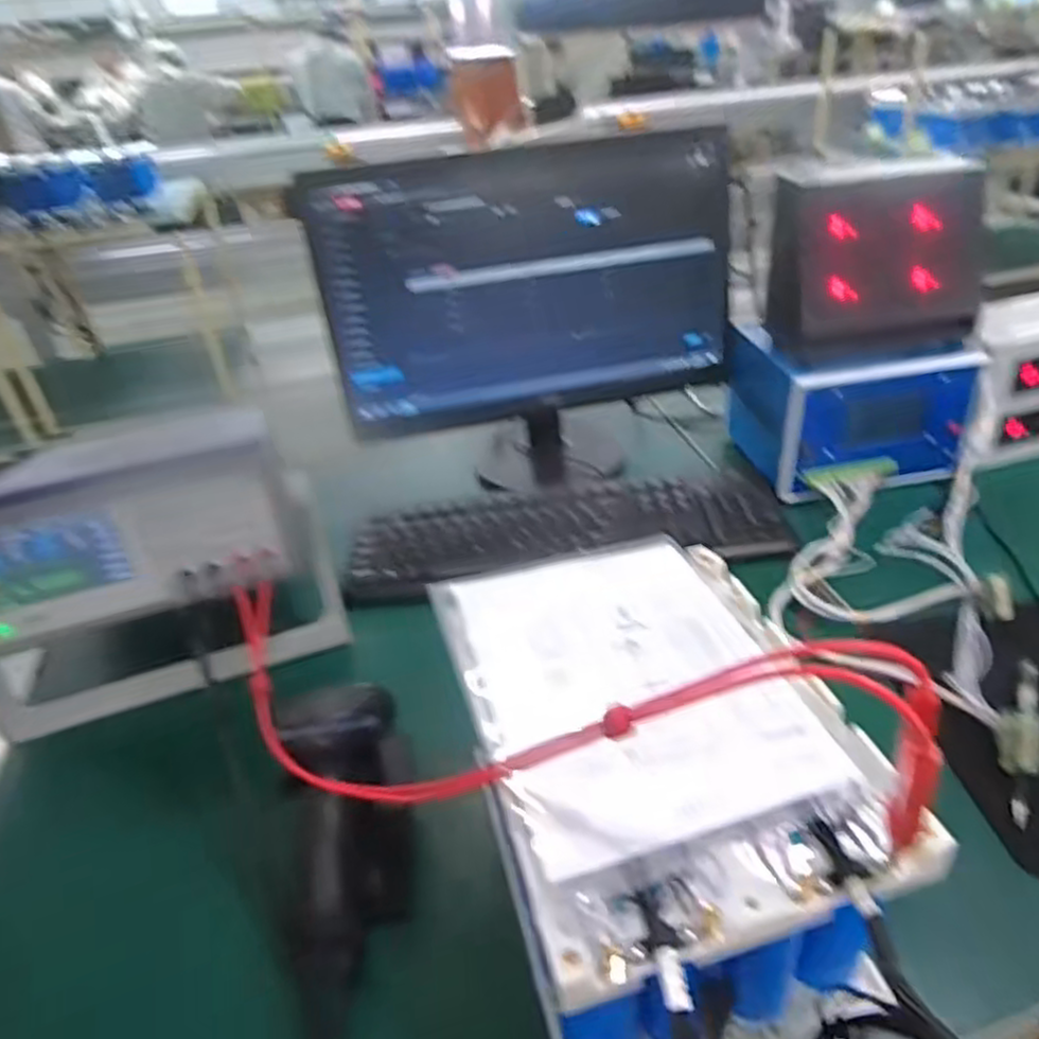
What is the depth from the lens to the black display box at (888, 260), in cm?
76.5
